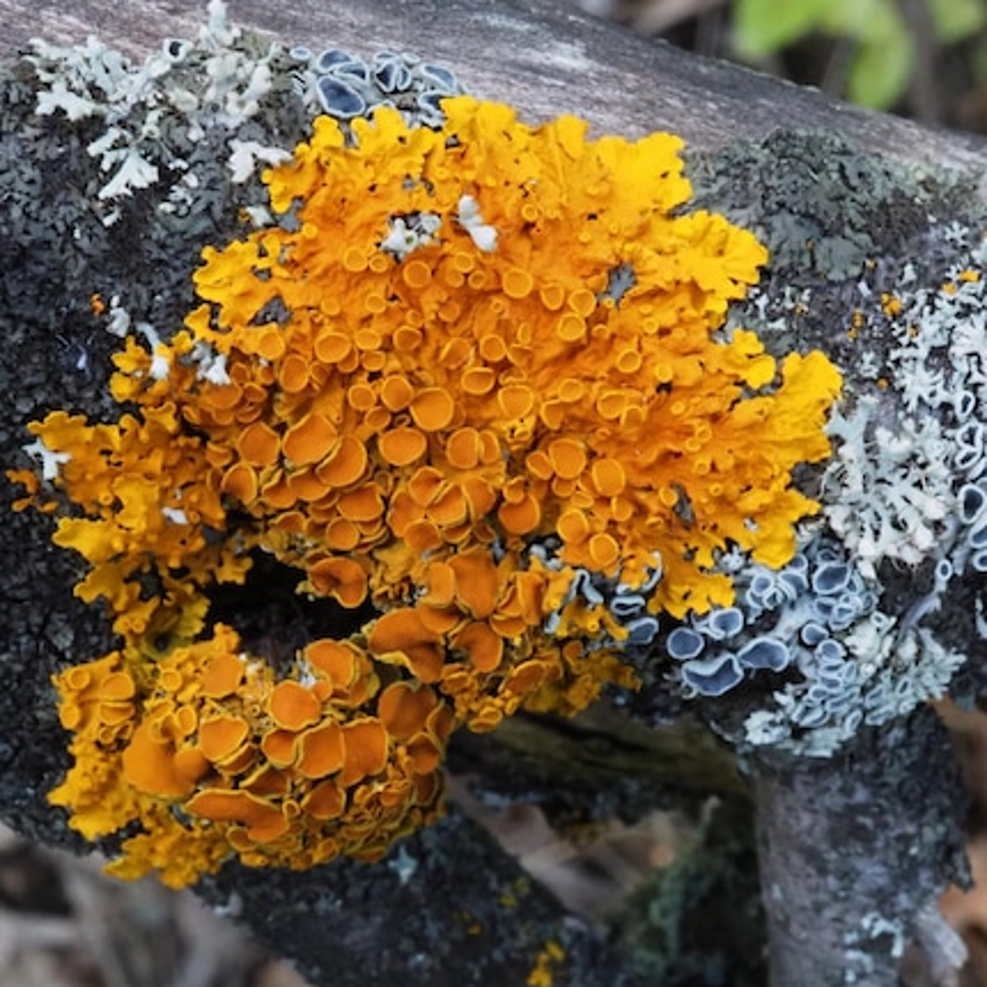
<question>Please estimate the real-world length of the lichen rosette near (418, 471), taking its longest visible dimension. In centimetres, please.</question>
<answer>5.2 cm</answer>
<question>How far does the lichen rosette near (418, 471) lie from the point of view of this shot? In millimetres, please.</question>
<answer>129 mm</answer>
